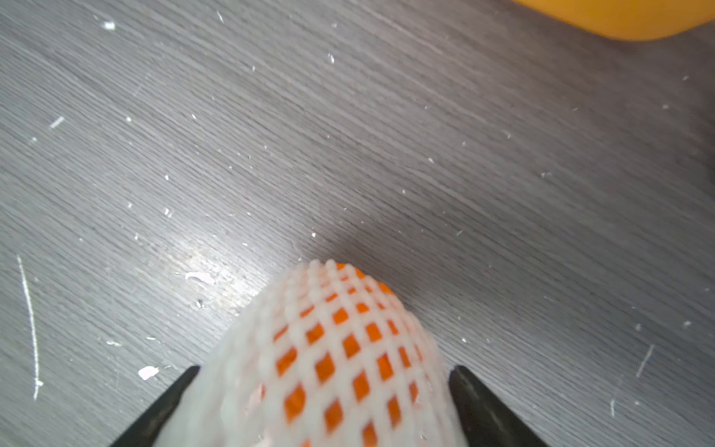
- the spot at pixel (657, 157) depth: 0.147 meters.
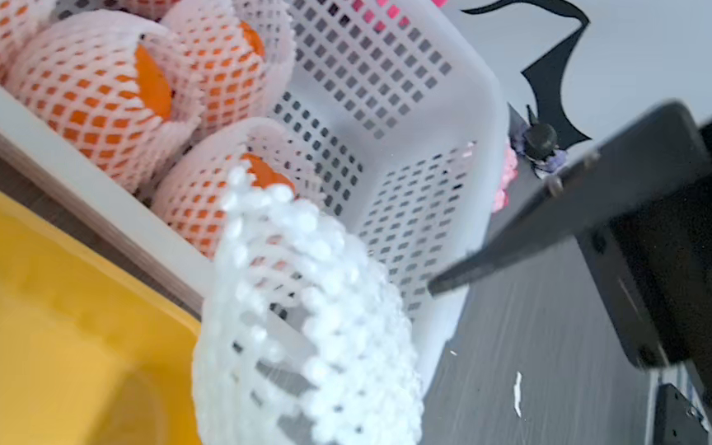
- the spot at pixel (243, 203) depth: 0.100 meters.
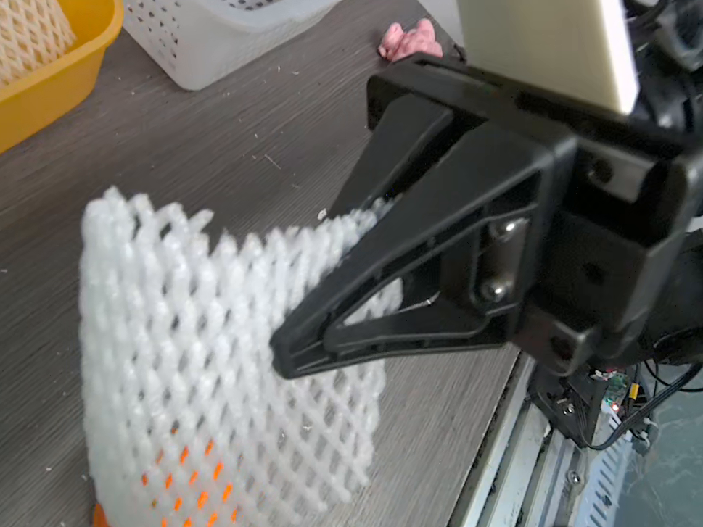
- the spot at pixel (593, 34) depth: 0.125 meters.
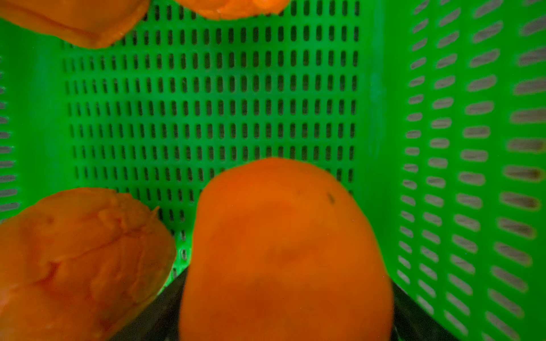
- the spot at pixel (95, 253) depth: 0.068 meters.
